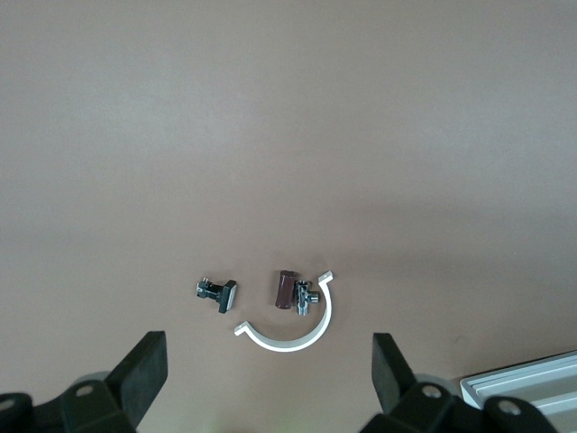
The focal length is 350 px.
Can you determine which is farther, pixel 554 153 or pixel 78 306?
pixel 78 306

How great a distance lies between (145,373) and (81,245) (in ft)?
1.849

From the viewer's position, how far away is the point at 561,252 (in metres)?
0.603

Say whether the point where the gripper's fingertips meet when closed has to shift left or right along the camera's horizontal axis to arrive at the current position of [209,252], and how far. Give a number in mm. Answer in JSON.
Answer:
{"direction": "left", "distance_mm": 131}

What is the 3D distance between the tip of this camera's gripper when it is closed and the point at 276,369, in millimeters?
523

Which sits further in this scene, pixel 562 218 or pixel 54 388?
pixel 54 388

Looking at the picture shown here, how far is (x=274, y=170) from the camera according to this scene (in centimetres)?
57.7

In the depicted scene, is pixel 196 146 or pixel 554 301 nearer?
pixel 196 146

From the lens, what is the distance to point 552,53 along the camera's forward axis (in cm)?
54.4

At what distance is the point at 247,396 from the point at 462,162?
567 millimetres

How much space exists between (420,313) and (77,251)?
2.013 feet

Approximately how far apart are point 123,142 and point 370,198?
16.37 inches

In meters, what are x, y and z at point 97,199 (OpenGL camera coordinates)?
(-0.326, 0.035, -0.586)

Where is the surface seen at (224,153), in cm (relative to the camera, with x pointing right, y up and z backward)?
(-11.0, 10.9, -57.2)

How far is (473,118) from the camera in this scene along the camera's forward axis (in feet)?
1.844

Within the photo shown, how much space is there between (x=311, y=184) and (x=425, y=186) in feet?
0.628

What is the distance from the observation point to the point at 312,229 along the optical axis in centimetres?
59.5

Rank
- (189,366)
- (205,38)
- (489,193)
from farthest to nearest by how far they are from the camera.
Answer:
(189,366) → (489,193) → (205,38)

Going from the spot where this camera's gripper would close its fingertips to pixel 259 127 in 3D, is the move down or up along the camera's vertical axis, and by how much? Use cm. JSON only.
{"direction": "up", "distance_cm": 21.2}

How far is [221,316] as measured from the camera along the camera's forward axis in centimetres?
62.4

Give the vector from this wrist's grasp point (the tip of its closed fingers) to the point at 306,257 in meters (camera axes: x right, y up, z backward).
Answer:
(0.037, -0.002, -0.440)

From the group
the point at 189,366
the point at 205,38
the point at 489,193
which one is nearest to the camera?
the point at 205,38

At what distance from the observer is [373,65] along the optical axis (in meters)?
0.547

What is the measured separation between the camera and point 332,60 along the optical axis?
546 millimetres

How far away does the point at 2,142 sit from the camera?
56.7 centimetres

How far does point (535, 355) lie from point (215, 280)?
0.601 m

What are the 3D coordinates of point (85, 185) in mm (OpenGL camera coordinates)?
(-345, 59, -581)
